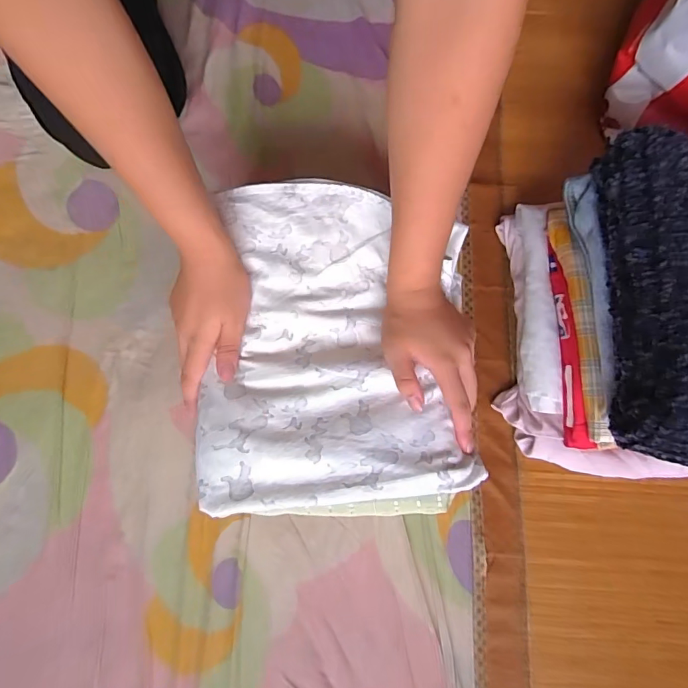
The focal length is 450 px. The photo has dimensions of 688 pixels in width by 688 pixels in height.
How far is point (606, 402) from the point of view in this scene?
1.423 feet

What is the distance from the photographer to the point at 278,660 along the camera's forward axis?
45.5cm

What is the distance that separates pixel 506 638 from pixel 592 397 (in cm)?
25.8

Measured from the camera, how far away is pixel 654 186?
38.3cm

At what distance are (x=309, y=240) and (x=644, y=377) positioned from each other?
316mm

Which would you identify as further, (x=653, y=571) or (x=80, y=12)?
(x=653, y=571)

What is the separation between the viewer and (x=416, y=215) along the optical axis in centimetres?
37.4

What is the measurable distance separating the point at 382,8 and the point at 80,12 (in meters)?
0.45

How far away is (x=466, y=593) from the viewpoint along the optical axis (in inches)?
18.39

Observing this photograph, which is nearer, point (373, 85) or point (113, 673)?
point (113, 673)

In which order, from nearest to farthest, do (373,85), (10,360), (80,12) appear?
(80,12) → (10,360) → (373,85)

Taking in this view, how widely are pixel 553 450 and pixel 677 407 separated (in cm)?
15.5

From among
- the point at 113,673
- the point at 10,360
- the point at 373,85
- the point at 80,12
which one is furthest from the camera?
the point at 373,85

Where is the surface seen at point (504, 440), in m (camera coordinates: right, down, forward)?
(0.180, 0.108, 0.504)

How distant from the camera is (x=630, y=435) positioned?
1.229 feet

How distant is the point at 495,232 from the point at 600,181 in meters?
0.14

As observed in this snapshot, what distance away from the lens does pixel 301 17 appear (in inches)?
24.48

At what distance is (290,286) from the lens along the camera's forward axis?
0.44 metres

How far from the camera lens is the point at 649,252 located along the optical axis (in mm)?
373

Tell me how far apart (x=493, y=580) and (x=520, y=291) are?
12.31 inches

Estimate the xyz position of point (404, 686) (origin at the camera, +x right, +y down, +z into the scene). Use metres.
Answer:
(0.060, 0.339, 0.445)

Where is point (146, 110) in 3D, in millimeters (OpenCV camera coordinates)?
(-153, -181, 348)
